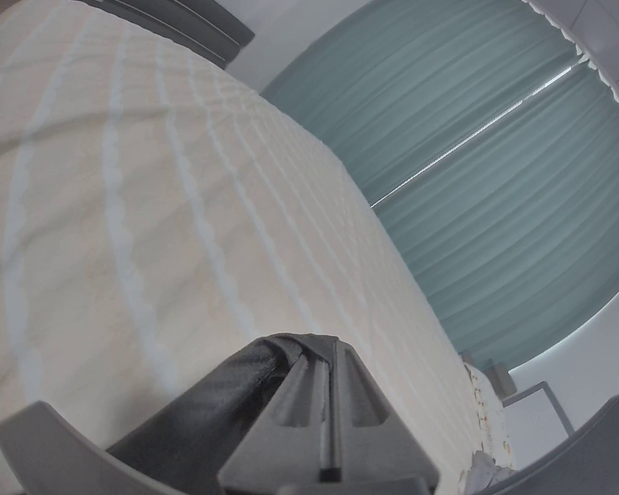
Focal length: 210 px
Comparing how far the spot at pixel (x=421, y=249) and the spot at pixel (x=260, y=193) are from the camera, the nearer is the spot at pixel (x=260, y=193).
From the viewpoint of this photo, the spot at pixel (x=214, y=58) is 129.1 centimeters away.
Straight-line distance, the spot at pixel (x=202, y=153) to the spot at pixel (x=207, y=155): 0.7 centimeters.
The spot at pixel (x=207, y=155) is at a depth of 23.7 centimeters.
